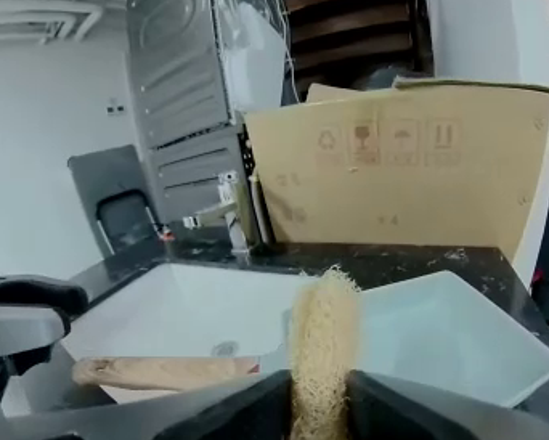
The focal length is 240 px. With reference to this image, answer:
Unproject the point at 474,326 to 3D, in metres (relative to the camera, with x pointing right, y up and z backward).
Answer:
(0.187, -0.098, -0.166)

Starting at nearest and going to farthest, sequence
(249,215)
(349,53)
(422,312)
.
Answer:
1. (422,312)
2. (249,215)
3. (349,53)

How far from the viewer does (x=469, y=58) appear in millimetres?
675

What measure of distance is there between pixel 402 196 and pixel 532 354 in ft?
0.987

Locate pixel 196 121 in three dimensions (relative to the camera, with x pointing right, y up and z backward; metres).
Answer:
(-0.286, 0.358, -0.871)

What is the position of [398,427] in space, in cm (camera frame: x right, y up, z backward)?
(3.8, -6.7, -5.5)

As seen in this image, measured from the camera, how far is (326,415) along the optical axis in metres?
0.084

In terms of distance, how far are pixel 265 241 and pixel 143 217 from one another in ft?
7.013

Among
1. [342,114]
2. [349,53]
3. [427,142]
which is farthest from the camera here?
[349,53]

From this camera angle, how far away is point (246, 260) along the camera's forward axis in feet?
1.590

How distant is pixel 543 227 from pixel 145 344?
942mm

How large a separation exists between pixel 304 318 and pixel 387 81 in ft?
4.111

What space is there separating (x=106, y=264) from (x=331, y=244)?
667 millimetres

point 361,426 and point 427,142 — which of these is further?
point 427,142

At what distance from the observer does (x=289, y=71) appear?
3.389ft

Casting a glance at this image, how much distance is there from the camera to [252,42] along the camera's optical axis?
82.4 centimetres

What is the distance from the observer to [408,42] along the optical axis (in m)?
1.535

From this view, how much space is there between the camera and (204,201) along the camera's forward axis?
984mm

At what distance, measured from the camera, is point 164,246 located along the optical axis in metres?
0.715

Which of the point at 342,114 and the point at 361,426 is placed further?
the point at 342,114

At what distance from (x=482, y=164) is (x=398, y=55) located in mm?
2027

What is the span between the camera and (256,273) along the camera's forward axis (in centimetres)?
44.8

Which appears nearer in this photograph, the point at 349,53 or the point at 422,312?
the point at 422,312
